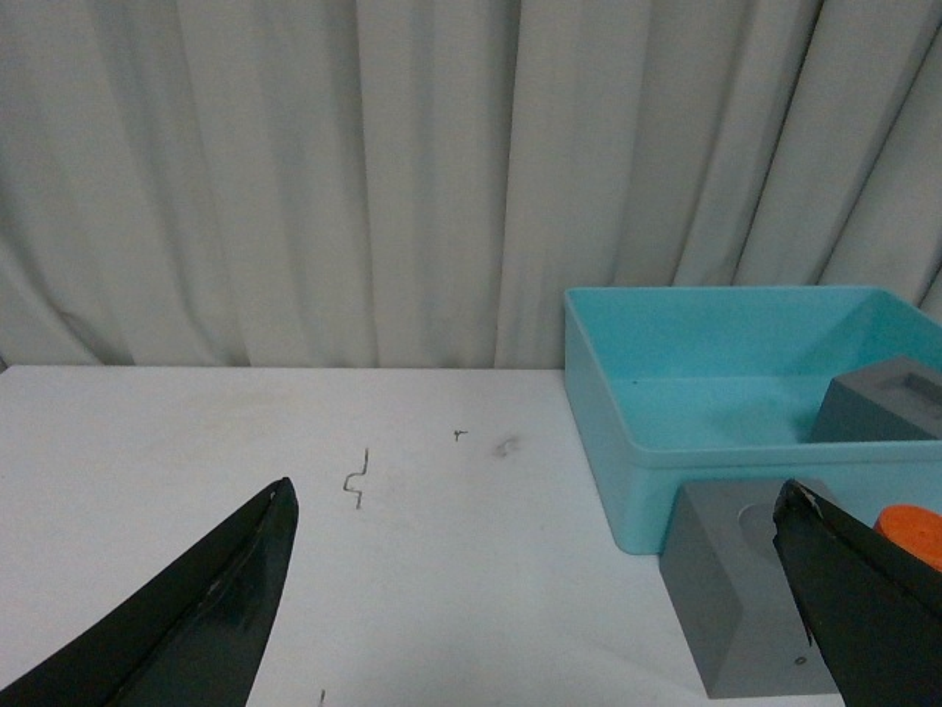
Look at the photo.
How far left or right of the fingertips is the small dark scribble at (x=361, y=472) (m)? left: 0.099 m
Would a 0.6 m advance of the TCP along its approach vector fall short of the small dark scribble at (x=361, y=472)? no
